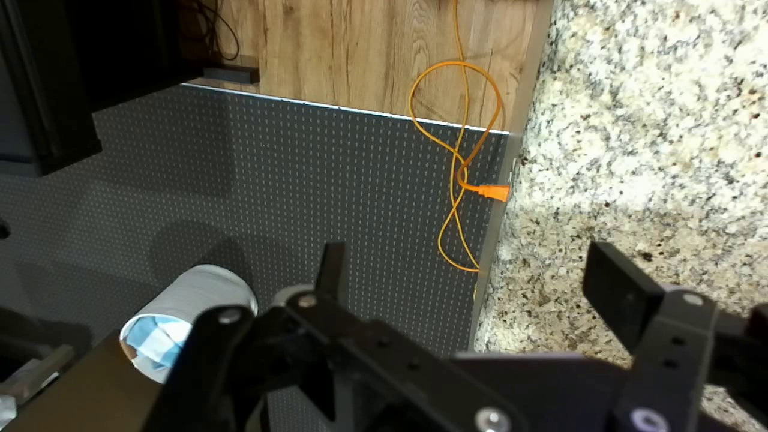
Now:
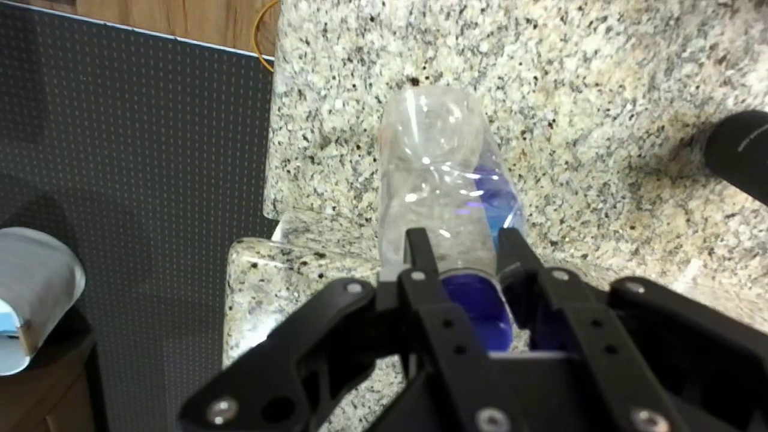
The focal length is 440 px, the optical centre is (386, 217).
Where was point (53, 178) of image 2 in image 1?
[236, 226]
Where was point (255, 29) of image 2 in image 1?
[412, 94]
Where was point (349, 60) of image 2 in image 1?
[578, 236]
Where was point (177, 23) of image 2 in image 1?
[341, 95]
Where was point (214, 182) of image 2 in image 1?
[368, 230]
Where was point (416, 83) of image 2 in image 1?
[648, 256]
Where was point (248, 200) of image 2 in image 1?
[397, 247]
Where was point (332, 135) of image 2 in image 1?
[552, 295]
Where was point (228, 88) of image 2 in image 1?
[383, 148]
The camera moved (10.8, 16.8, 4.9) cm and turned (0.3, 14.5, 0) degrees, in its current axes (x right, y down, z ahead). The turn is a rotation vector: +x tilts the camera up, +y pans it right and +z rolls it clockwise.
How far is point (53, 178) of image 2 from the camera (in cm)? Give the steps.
Match in image 1: (236, 226)
Lens distortion: small
Corrected for the turn = (236, 226) rotated by (-0.3, -14.5, 0) degrees = (97, 230)
Disparity in y = 230 - 178 = 52 px
Pixels from centre = 230 - 217 = 13 px
Depth = (focal length * move down - pixels from centre * move ahead) / disparity = (440 * 16.8 - 13 * 4.9) / 52 = (7392 - 63.7) / 52 = 7328.3 / 52 = 140.9 cm
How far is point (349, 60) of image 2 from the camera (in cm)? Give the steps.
Match in image 1: (578, 236)
Lens distortion: small
Corrected for the turn = (578, 236) rotated by (-0.3, -14.5, 0) degrees = (456, 237)
Disparity in y = 237 - 60 = 177 px
Pixels from centre = 237 - 217 = 20 px
Depth = (focal length * move down - pixels from centre * move ahead) / disparity = (440 * 16.8 - 20 * 4.9) / 177 = (7392 - 98) / 177 = 7294 / 177 = 41.2 cm
